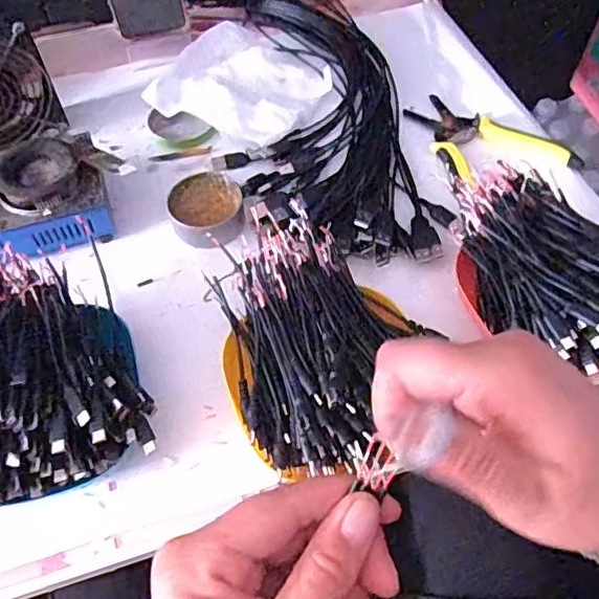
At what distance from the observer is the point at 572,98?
100.3 centimetres

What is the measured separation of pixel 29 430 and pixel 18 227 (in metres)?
0.18

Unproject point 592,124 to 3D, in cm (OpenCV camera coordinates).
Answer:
(48.6, -29.1, 98.4)

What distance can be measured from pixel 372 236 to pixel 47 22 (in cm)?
46.4

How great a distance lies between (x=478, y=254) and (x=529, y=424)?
0.27 m

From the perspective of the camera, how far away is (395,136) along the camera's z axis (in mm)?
569

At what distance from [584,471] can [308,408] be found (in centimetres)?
18.6

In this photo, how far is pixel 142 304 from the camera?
46.9cm

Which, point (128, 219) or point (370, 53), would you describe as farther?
point (370, 53)

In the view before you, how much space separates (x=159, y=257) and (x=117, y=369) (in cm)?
13.5

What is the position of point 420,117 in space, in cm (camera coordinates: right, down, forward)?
(11.9, -17.9, 58.4)

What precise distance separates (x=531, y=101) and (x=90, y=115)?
77.0cm

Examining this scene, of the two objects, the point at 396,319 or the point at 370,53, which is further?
the point at 370,53

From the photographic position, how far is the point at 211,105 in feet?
1.92

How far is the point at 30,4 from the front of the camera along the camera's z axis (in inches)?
25.40

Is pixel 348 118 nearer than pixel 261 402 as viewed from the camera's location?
No

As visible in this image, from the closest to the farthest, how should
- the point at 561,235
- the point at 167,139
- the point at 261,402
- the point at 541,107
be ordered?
the point at 261,402 < the point at 561,235 < the point at 167,139 < the point at 541,107

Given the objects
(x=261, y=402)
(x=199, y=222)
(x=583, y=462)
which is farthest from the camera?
(x=199, y=222)

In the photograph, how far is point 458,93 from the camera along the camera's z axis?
1.985ft

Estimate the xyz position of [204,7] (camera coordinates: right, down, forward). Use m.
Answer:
(-0.106, -0.327, 0.665)

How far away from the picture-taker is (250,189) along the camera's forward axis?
53.3 centimetres

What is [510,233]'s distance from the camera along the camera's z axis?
43.6cm

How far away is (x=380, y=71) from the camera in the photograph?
2.029 ft
